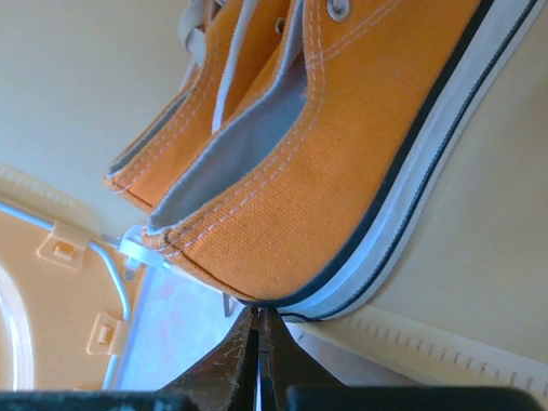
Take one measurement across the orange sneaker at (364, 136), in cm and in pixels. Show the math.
Real size ≈ 6.9 cm
Edges: (268, 81), (437, 178)
Size in pixels = √((437 - 268)² + (178 - 81)²) = 195 px
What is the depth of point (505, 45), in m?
0.148
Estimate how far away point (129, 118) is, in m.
0.345
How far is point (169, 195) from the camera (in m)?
0.139
